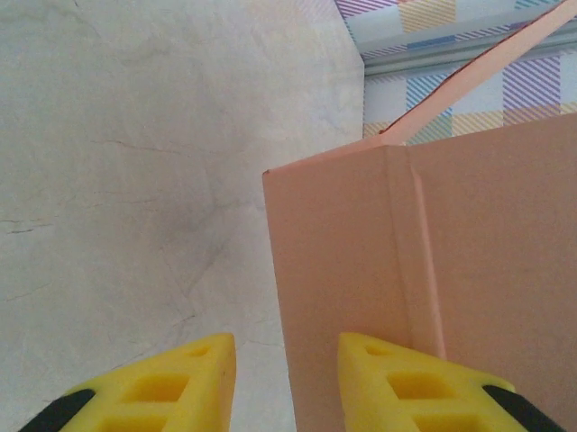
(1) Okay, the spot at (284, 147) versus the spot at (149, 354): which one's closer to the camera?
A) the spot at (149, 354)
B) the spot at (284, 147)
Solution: A
